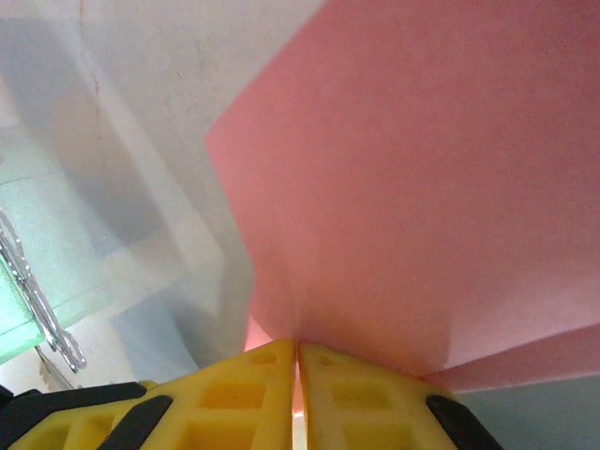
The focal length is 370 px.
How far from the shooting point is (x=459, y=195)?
0.169 ft

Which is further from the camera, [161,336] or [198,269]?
[161,336]

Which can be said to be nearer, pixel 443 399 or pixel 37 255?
pixel 443 399

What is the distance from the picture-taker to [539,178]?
44 millimetres

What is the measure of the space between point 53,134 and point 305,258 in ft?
0.425

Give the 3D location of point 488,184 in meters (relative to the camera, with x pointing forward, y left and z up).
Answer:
(0.048, -0.025, 0.005)

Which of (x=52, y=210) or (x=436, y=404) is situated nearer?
(x=436, y=404)

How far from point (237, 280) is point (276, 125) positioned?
0.159 feet

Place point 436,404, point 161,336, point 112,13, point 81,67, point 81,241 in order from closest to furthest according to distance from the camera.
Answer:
point 436,404 < point 112,13 < point 81,67 < point 161,336 < point 81,241

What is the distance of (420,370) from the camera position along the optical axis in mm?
70

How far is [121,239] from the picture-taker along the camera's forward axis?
14.7 cm

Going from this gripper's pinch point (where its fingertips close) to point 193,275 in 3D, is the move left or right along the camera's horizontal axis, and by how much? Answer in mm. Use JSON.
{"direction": "left", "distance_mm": 35}

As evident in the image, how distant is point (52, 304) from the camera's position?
345 millimetres

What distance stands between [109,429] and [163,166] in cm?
7.7

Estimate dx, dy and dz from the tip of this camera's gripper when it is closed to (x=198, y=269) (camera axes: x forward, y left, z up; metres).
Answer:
(0.019, 0.032, 0.020)

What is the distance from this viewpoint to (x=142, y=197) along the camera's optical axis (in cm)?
11.8

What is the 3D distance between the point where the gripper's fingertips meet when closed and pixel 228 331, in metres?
0.033

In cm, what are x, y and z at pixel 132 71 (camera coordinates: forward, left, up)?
(9.2, 4.2, 3.9)

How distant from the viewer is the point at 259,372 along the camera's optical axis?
0.072 m

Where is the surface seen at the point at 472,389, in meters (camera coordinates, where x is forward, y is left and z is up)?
(0.064, -0.030, -0.029)

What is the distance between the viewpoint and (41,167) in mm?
179

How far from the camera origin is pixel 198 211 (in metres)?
0.099

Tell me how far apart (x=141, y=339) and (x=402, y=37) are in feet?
0.624

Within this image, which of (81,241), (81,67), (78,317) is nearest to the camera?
(81,67)

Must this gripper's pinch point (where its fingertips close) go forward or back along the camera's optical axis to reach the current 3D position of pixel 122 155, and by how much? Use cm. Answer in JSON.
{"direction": "forward", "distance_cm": 2.1}

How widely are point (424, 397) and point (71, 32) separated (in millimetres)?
128

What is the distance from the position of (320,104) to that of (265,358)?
54 mm
